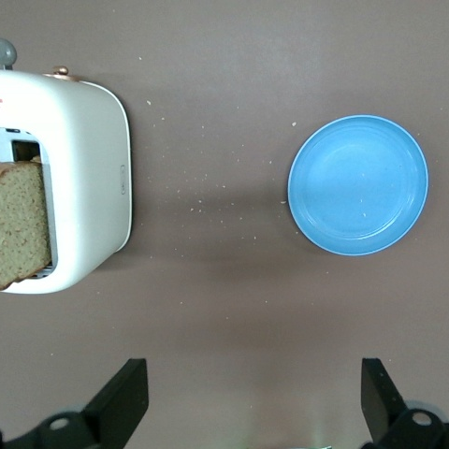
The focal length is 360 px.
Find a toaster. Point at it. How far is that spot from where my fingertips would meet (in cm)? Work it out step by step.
Where the fingertips would meet: pixel (256, 365), depth ~ 16.4 cm
Toaster: pixel (58, 117), depth ~ 33.5 cm
Ahead = object depth - fingertip depth = 33.5 - 16.4 = 17.1 cm
Right of the fingertips ~ -19.5 cm
Down from the fingertips ~ -16.6 cm
Straight-line distance = sqrt(ahead**2 + right**2 + down**2) = sqrt(17.1**2 + (-19.5)**2 + (-16.6)**2) = 30.8 cm
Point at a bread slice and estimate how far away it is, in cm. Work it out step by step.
Location: (12, 233)
Edge pixels: (14, 163), (14, 282)
Size in pixels = 282 - 163 = 119 px
Actual size ~ 11.0 cm
Depth = focal length * actual size / size in pixels = 360 * 11.0 / 119 = 33.3 cm
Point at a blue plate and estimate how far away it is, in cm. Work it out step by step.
Location: (357, 180)
Edge pixels: (288, 185), (427, 185)
Size in pixels = 427 - 288 = 139 px
Actual size ~ 19.7 cm
Depth = focal length * actual size / size in pixels = 360 * 19.7 / 139 = 51.0 cm
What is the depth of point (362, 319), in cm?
59.2
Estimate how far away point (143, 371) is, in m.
0.147
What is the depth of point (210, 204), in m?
0.524
